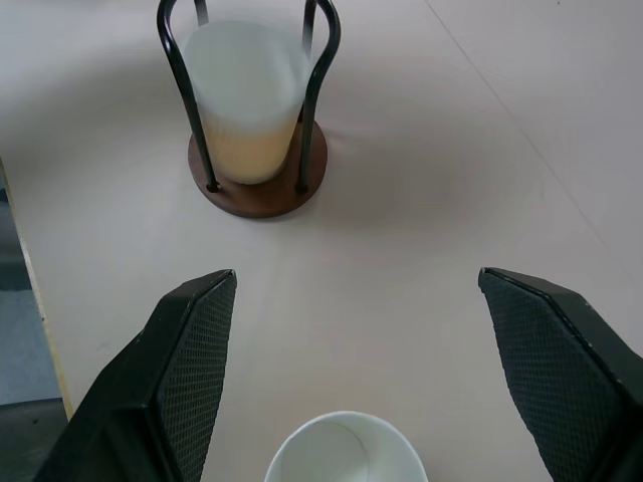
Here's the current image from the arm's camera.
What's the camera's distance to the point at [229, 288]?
About 9.8 centimeters.
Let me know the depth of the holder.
About 28.7 centimeters.
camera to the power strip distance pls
No power strip in view, so I can't say.
